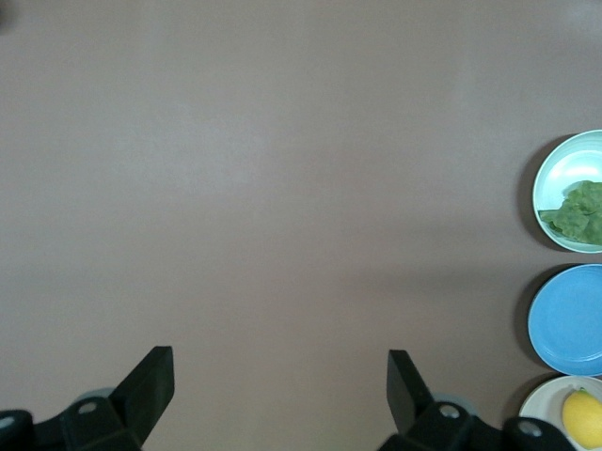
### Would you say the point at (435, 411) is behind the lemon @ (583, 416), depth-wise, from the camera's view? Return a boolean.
False

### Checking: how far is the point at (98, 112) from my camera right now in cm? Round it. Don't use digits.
Sixty-two centimetres.

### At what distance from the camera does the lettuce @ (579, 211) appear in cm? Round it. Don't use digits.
Fifty-nine centimetres.

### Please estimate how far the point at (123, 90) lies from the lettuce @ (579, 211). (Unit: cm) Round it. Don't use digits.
Seventy-nine centimetres.

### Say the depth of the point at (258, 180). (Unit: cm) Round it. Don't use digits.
Sixty-two centimetres.

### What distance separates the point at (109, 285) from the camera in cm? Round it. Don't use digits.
Sixty-six centimetres.

